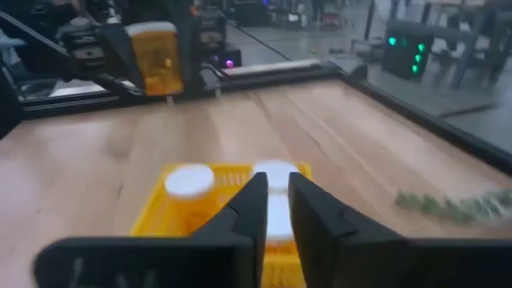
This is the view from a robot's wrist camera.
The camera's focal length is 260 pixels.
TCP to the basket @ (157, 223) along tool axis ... 93 millimeters
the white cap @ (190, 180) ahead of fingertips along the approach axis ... 118 millimeters
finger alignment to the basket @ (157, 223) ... Left: 97 millimeters, down: 91 millimeters
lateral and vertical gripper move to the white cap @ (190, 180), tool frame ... Left: 71 millimeters, down: 61 millimeters
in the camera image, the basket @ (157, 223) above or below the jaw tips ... Below
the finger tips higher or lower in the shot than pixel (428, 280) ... Higher
